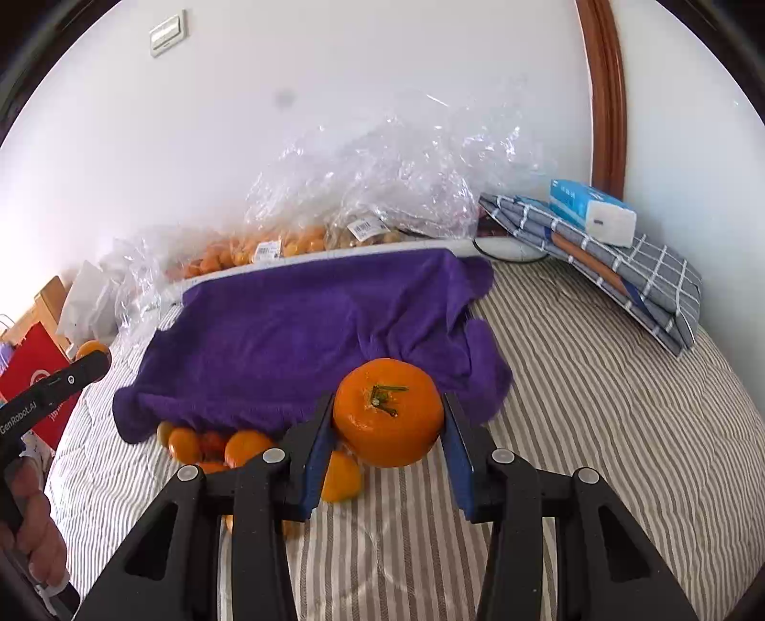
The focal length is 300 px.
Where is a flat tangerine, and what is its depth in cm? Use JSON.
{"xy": [388, 418], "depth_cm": 9.6}
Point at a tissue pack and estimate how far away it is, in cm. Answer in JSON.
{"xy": [593, 210], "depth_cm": 29.2}
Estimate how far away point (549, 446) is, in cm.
17.2
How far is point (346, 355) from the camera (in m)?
0.259
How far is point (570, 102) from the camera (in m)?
0.360
